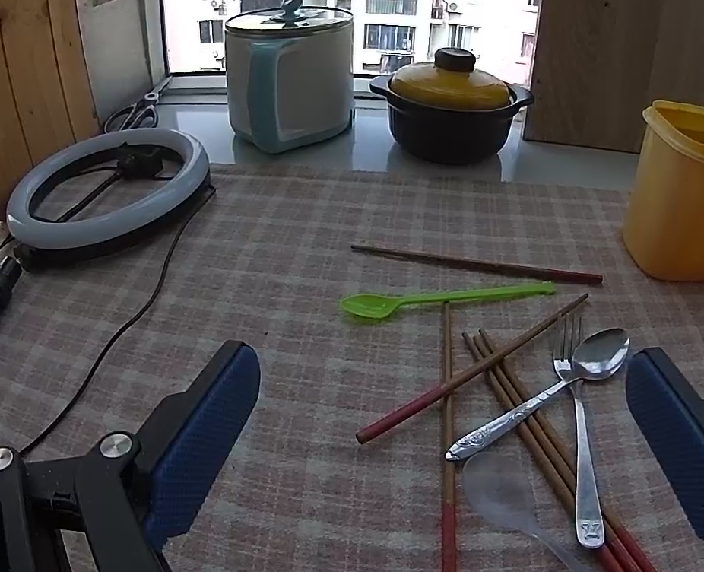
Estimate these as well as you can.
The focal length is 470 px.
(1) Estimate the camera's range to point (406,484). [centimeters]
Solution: Approx. 25.4 centimeters.
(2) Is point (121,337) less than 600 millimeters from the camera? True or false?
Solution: True.
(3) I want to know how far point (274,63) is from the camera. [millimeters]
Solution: Approx. 456 millimeters.
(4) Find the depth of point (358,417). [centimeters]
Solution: Approx. 29.0 centimeters.
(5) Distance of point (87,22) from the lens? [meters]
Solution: Approx. 0.513 meters.
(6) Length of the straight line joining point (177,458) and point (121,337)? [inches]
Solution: Approx. 11.8 inches.
